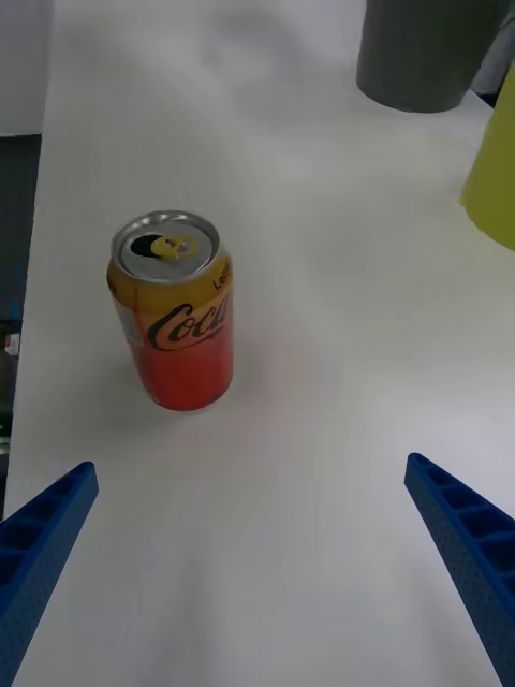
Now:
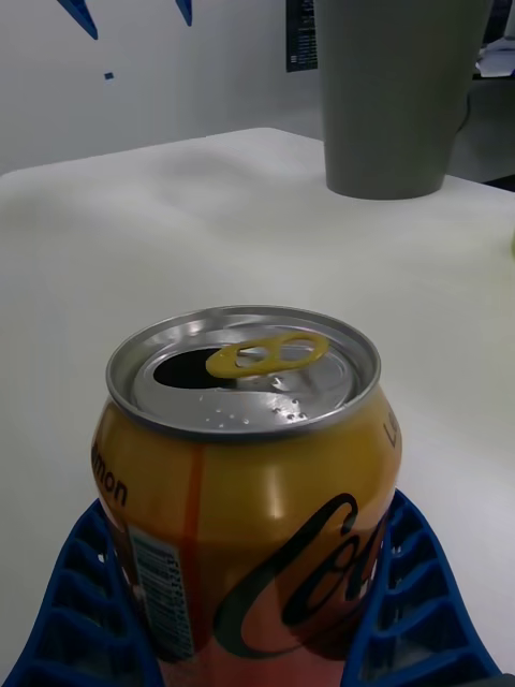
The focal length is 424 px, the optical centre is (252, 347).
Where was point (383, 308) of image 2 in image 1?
[337, 213]
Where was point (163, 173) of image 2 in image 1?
[214, 24]
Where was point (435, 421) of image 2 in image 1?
[324, 296]
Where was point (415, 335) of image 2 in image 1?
[348, 239]
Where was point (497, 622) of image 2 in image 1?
[293, 391]
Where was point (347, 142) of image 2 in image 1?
[380, 43]
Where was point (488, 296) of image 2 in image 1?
[421, 223]
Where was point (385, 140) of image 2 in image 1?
[411, 51]
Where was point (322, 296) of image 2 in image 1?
[298, 192]
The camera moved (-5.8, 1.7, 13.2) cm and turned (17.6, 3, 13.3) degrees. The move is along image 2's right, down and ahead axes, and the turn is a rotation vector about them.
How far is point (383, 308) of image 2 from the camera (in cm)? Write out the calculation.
Match in image 1: (337, 213)
Lens distortion: small
With the camera's turn undone = (337, 213) rotated by (-17.6, -3, -13.3) degrees = (294, 335)
Shift in x = 294 - 383 = -89 px
Pixels from centre = 294 - 252 = 42 px
Depth = (focal length * move right - pixels from centre * move ahead) / shift = (424 * (-5.8) - 42 * 13.2) / (-89) = (-2459.2 - 554.4) / (-89) = -3013.6 / (-89) = 33.9 cm
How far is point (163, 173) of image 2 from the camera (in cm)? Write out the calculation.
Match in image 1: (214, 24)
Lens distortion: too large to triangulate
Estimated depth ~ 75.5 cm
